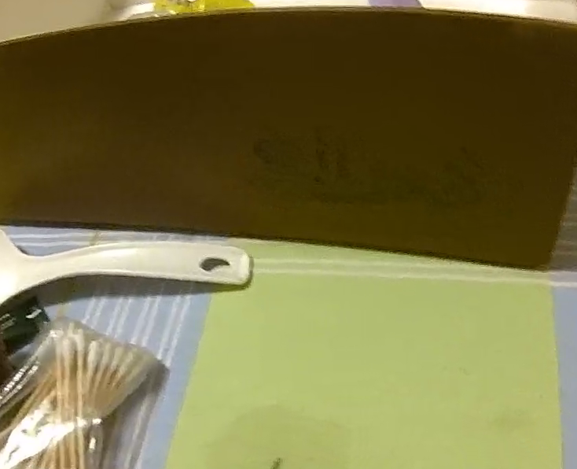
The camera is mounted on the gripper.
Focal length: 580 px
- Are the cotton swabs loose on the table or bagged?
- Bagged in clear plastic
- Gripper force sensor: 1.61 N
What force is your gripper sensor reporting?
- My gripper sensor is reporting 1.61 N.
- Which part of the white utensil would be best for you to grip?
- Its handle
- What's the distance to pixel (277, 201) from the camera position? Tell me briefly.
- 246 millimetres.
- Please compute the straight-line distance between the swab packet at (71, 398) and pixel (65, 103). Answer in a sentence.
- I'd say 118 millimetres.
- How far away does pixel (50, 307) sit from the point where this was shot? Tell me briefly.
- Estimated at 269 millimetres.
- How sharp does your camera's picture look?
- It looks rather soft and grainy, with fine details blurred.
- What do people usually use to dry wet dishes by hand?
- A tea towel
- How far away from the viewer does the swab packet at (71, 398) sit? Answer in a sentence.
- The camera is 203 millimetres from the swab packet at (71, 398).
